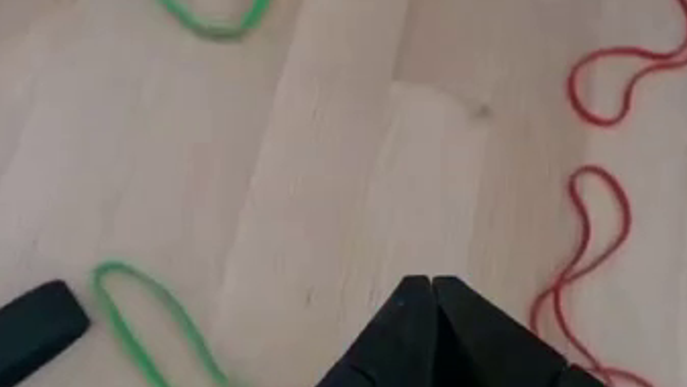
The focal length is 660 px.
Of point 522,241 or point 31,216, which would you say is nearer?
point 31,216

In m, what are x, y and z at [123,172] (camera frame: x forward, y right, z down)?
(0.262, -0.087, -0.008)

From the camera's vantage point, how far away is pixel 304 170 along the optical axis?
0.897 feet

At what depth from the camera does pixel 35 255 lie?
9.72 inches

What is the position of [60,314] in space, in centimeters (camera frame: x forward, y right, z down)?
(23.0, -9.9, 4.2)

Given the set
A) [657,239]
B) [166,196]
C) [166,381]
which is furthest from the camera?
[657,239]

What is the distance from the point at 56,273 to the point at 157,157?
0.192 ft

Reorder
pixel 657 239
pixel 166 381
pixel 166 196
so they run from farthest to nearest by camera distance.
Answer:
pixel 657 239 → pixel 166 196 → pixel 166 381

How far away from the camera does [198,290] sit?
252 mm

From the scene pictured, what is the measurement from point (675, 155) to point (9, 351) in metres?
0.29

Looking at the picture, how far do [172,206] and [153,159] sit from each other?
0.069 ft

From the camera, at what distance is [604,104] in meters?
0.31

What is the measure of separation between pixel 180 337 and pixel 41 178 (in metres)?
0.08

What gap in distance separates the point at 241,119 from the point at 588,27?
17.4 cm

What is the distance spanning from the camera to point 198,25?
28.6cm

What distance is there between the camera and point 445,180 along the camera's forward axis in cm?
28.2

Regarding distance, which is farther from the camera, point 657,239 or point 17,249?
point 657,239

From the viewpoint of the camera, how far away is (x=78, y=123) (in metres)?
0.27

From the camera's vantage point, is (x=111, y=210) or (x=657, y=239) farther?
(x=657, y=239)

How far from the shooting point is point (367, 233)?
0.27m

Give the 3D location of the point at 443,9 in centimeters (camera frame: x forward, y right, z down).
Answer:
(30.9, 4.7, -8.7)

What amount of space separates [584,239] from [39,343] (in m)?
0.22

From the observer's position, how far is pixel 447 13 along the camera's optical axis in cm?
30.9
